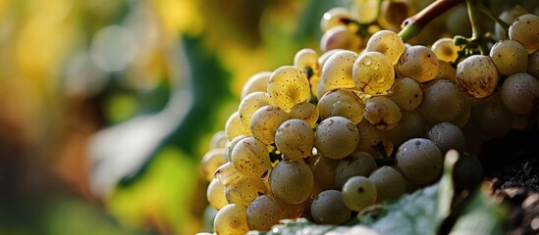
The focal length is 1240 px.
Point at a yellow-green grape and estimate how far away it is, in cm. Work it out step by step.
Location: (337, 72)
Opposite edges: (320, 96), (351, 51)
Span in pixels = √((351 - 320)² + (96 - 51)²) = 55 px
Actual span ≈ 1.7 cm
Depth = focal length · actual span / span in pixels = 1240 · 1.7 / 55 = 38.3 cm
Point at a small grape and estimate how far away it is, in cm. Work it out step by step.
Location: (419, 161)
Opposite edges: (399, 147), (439, 174)
Span in pixels = √((439 - 399)² + (174 - 147)²) = 48 px
Actual span ≈ 1.4 cm
Depth = focal length · actual span / span in pixels = 1240 · 1.4 / 48 = 36.2 cm
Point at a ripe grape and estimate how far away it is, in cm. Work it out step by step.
Location: (289, 87)
Opposite edges: (288, 66), (289, 111)
Span in pixels = √((289 - 288)² + (111 - 66)²) = 45 px
Actual span ≈ 1.4 cm
Depth = focal length · actual span / span in pixels = 1240 · 1.4 / 45 = 38.6 cm
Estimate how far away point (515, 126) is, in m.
0.401
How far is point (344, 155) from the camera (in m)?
0.366
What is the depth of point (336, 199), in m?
0.358
